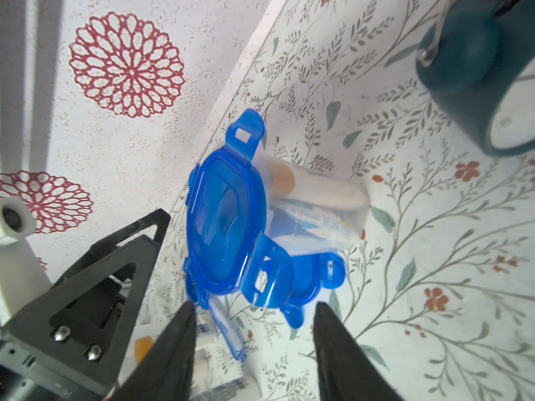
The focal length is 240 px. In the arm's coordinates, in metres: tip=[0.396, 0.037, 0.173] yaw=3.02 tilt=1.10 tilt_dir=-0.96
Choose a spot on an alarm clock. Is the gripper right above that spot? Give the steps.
Alarm clock: at (512, 71)
Where the gripper would land: (424, 284)
Gap right in the picture ≈ 0.077 m
Gap up in the picture ≈ 0.094 m
Picture right, in the arm's axes = (cos(yaw), sin(yaw)) = (cos(3.02), sin(3.02)) = (-0.993, 0.121)
Picture up, in the arm's axes = (-sin(yaw), cos(yaw)) = (-0.121, -0.993)
Move = gap right * picture right + gap up * picture up = 0.077 * (-0.993, 0.121) + 0.094 * (-0.121, -0.993) = (-0.088, -0.084) m
Target = tip + move = (0.396, 0.037) + (-0.088, -0.084) = (0.308, -0.047) m
Distance to move = sqrt((-0.088)^2 + (-0.084)^2) = 0.122 m
Lined up (within 0.02 m)? 0.122 >= 0.02, so no
